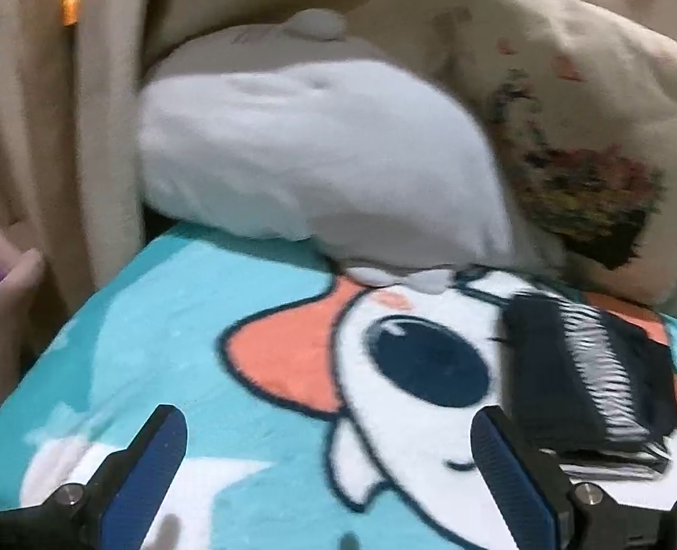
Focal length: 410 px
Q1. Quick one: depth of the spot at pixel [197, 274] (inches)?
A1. Approximately 13.3 in

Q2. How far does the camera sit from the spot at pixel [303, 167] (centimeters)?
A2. Approximately 31.8 cm

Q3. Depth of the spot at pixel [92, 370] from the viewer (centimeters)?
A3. Approximately 23.7 cm

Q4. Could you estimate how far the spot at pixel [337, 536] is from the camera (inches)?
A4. Approximately 7.3 in

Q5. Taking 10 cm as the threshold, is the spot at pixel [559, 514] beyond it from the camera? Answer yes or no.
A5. No

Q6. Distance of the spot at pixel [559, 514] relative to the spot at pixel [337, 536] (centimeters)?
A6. Approximately 16.0 cm

